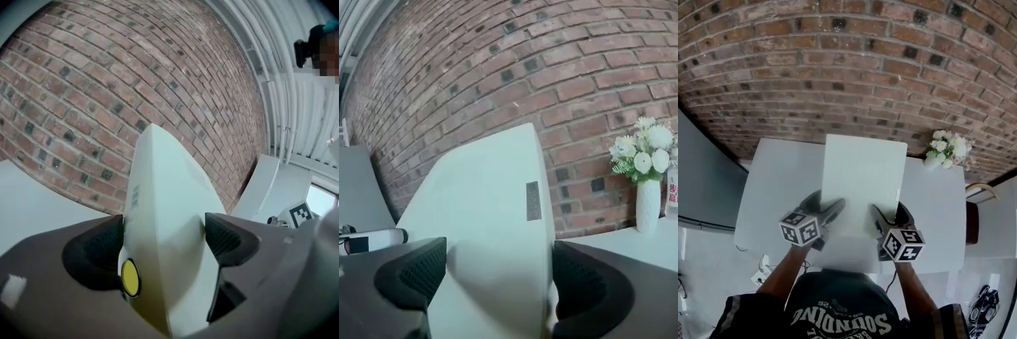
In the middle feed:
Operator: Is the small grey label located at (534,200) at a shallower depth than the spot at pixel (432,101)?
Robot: Yep.
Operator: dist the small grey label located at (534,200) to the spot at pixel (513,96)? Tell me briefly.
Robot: Looks like 382 millimeters.
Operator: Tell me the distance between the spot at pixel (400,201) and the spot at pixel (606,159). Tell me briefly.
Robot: About 1102 millimeters, straight-line.
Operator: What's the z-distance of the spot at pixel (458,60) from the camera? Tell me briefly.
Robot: Approximately 405 millimeters.
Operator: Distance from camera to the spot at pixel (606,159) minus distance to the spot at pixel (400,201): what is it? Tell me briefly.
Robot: Approximately -366 millimeters.
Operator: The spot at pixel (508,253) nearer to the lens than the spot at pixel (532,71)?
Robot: Yep.
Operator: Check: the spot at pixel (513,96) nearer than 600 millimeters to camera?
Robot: Yep.
